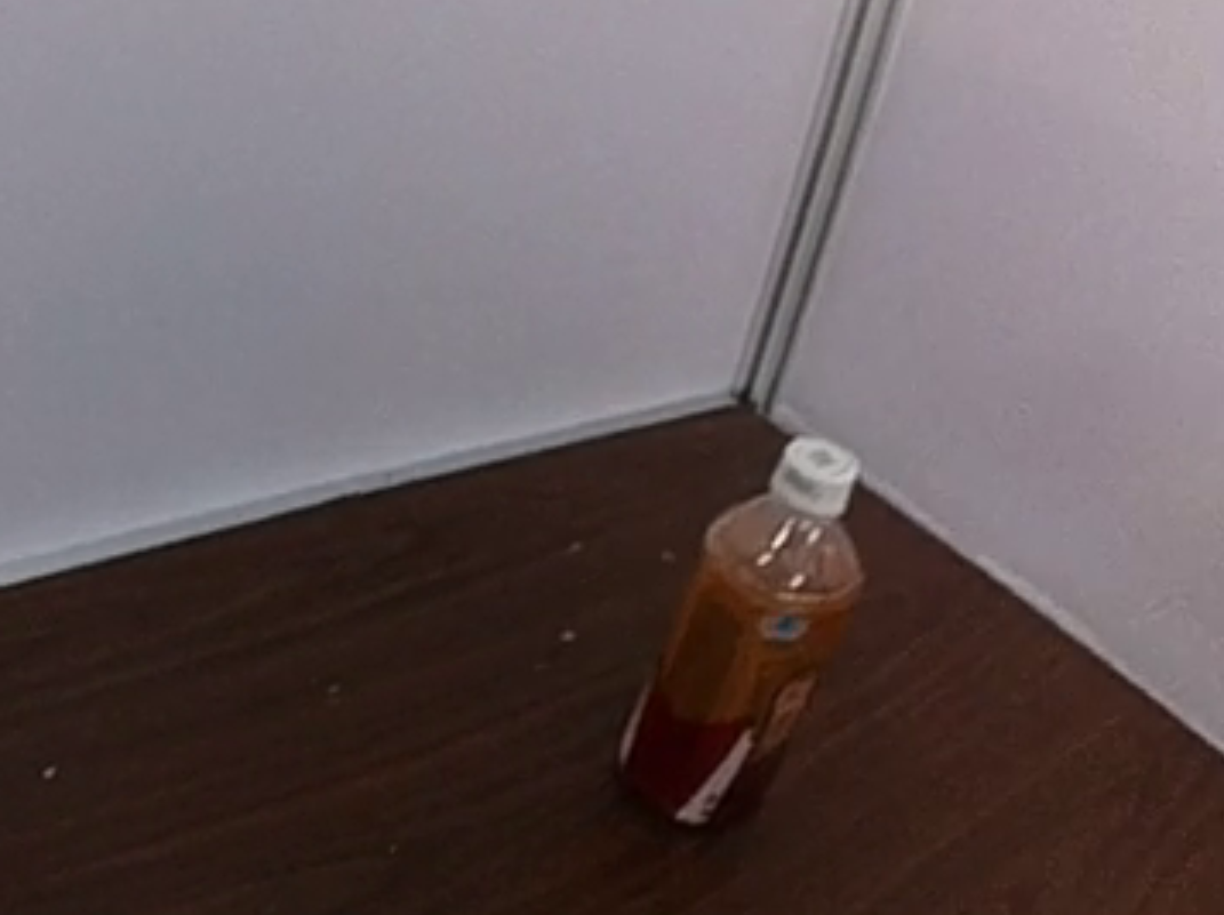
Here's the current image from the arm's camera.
> I want to know how far the bottle seen at (780, 580) is from the camera. Roughly is fine. Spell it out.
forty-five centimetres
> Planning a pinch grasp on the bottle seen at (780, 580): how wide is it? Roughly is fine. Spell it out.
seven centimetres
> Range to the cap seen at (817, 474)? Roughly is fine. Spell it out.
forty-three centimetres
> What is the distance between the bottle seen at (780, 580) and the cap seen at (817, 474), measured point to point? Roughly is fine. Spell it out.
five centimetres
